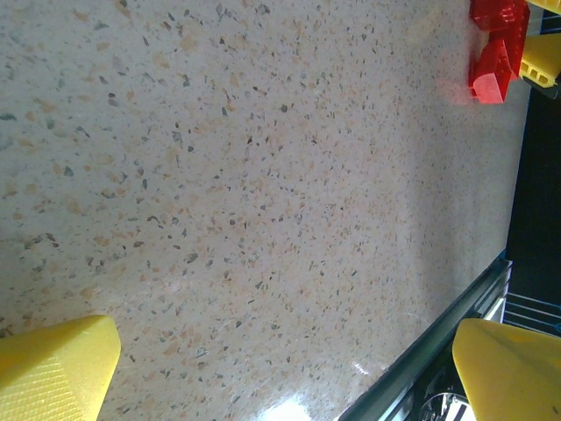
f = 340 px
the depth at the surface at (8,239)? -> About 3.2 inches
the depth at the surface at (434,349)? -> About 13.7 inches
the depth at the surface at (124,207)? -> About 3.9 inches
